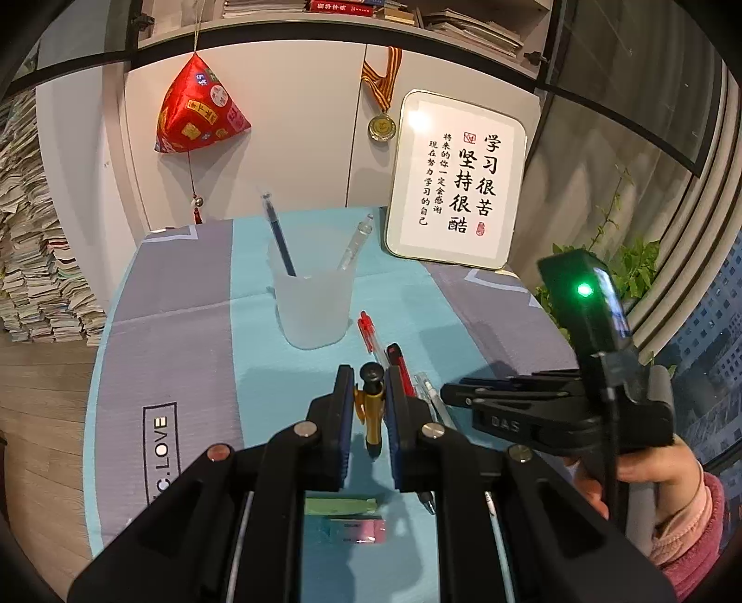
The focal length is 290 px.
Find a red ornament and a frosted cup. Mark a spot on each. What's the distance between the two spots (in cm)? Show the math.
Red ornament: at (199, 114), depth ≈ 32.0 cm
Frosted cup: at (313, 300), depth ≈ 22.2 cm
Difference in the image plane ≈ 38.3 cm
Depth difference = 32.0 − 22.2 = 9.8 cm
Straight-line distance = √(difference in the image plane² + depth difference²) = √(38.3² + 9.8²) = 39.5 cm
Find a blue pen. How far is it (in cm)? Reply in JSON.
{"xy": [282, 243], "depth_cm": 22.6}
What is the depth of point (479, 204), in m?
0.366
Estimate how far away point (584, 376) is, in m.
0.109
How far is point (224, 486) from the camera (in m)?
0.053
